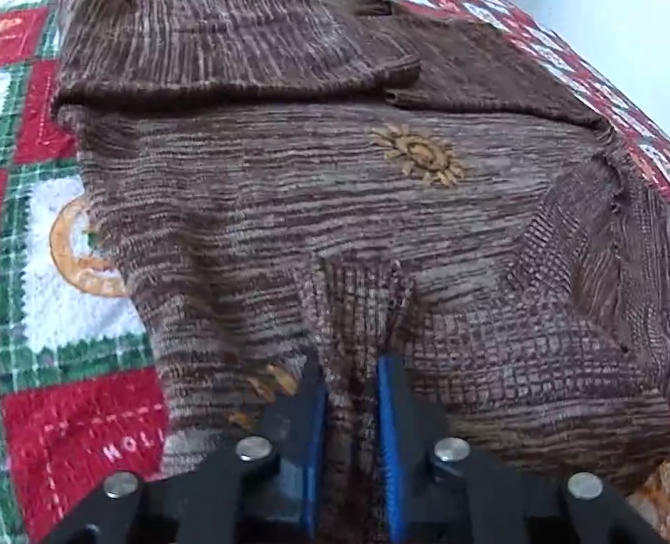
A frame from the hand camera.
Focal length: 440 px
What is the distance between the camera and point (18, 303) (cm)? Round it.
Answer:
11 centimetres
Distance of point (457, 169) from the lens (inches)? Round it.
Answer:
9 inches
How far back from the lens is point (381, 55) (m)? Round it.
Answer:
0.29 metres
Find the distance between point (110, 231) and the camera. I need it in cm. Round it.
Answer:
13 centimetres
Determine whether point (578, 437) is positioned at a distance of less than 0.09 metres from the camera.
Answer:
no
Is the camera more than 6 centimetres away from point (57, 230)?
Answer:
yes
